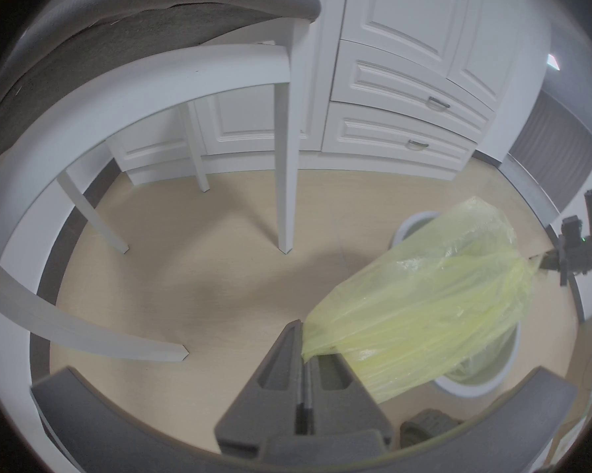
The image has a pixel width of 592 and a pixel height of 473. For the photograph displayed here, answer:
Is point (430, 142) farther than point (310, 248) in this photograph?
Yes

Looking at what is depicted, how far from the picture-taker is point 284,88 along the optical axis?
147 mm

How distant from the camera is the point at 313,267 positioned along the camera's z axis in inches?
15.86

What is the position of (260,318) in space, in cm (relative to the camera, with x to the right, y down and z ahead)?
(-7.3, 16.6, 32.8)

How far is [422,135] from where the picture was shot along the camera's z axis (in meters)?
0.51

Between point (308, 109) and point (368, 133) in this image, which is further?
point (368, 133)

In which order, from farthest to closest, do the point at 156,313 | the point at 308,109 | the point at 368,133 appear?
the point at 368,133 → the point at 308,109 → the point at 156,313

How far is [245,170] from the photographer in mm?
617

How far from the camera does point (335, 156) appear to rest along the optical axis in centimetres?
59.6

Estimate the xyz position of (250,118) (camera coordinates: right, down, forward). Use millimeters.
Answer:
(-142, -359, 451)

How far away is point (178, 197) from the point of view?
20.65 inches

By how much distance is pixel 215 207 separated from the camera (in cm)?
50.3

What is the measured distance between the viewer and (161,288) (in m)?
0.34

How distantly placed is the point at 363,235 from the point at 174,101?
48.0 cm

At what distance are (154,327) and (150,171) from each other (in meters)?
0.58

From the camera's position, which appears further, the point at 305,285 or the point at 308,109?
the point at 308,109

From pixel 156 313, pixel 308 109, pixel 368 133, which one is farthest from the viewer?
pixel 368 133

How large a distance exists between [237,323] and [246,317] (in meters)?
0.02

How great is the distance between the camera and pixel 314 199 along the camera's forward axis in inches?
21.28

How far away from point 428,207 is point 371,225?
31.9cm

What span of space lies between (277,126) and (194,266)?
365mm

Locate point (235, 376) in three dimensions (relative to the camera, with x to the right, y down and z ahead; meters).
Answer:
(-0.117, 0.263, 0.258)

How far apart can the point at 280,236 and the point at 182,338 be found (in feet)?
1.01
